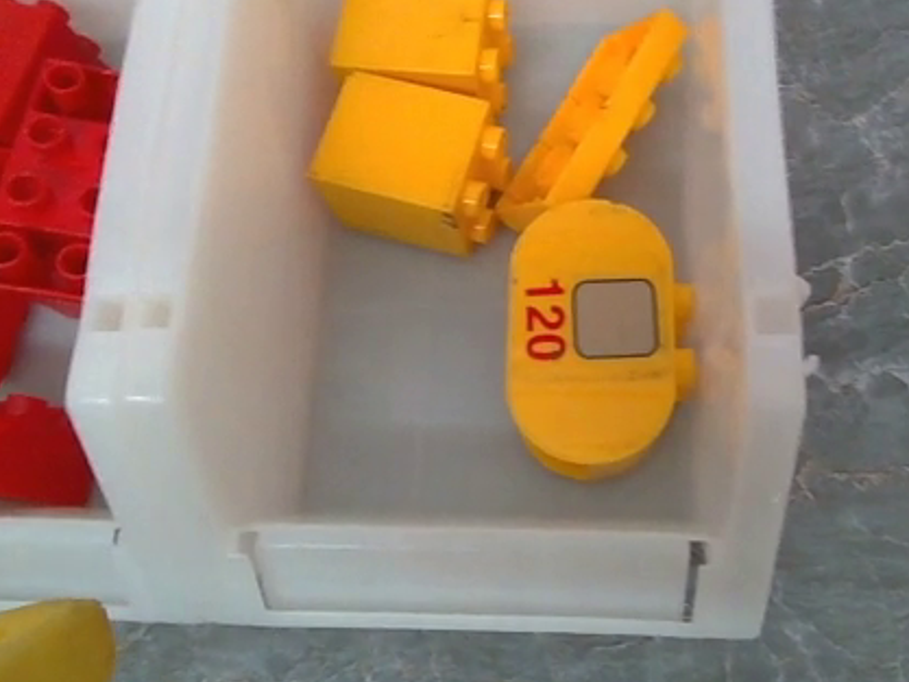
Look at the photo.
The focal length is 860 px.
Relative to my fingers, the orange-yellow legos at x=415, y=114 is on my left.
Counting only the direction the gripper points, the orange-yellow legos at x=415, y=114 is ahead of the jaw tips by 5.8 in.
